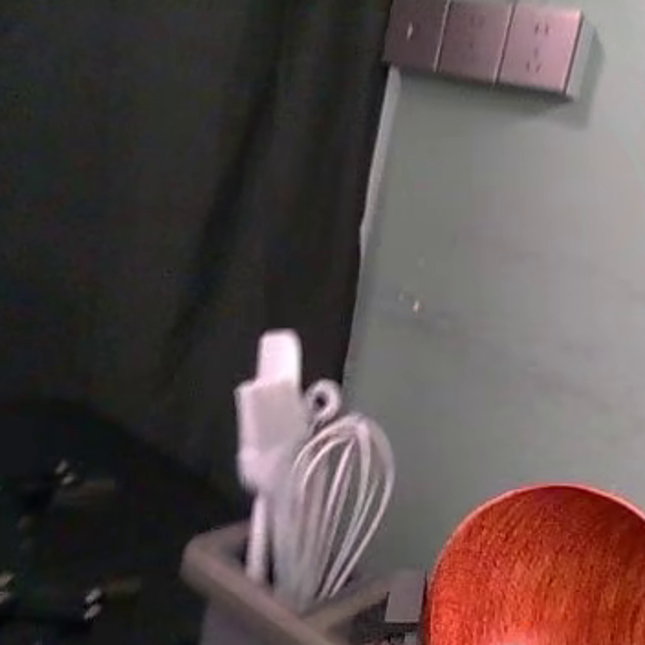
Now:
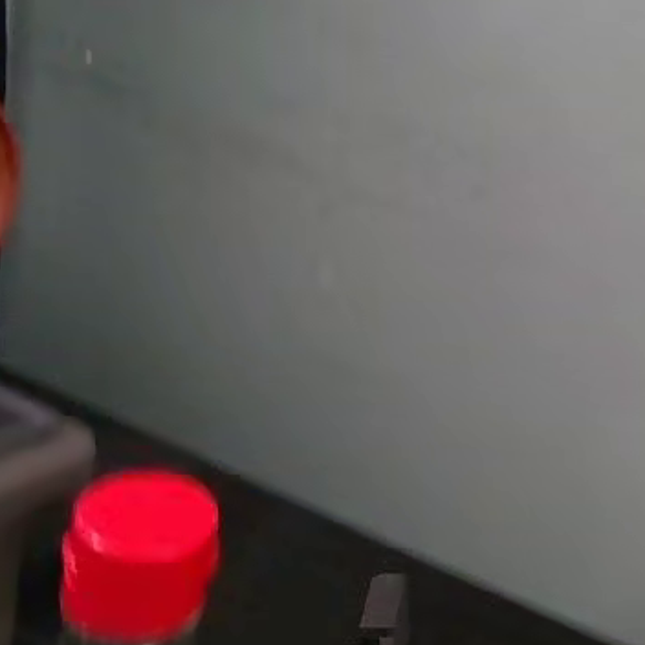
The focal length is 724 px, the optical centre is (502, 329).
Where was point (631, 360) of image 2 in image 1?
out of view
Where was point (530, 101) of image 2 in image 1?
out of view
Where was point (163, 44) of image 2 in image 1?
[481, 297]
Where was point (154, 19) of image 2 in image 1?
[475, 277]
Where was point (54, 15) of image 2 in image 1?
[394, 273]
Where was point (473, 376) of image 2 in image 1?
out of view
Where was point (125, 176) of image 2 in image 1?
[440, 399]
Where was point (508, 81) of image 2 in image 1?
out of view
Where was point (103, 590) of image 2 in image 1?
out of view
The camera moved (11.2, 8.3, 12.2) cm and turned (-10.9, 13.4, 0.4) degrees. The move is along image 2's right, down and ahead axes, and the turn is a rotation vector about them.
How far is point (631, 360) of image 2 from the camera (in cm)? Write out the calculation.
Match in image 1: out of view, so can't triangulate
Estimated depth ≈ 69.0 cm
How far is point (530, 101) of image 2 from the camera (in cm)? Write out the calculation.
Match in image 1: out of view, so can't triangulate
Estimated depth ≈ 65.8 cm
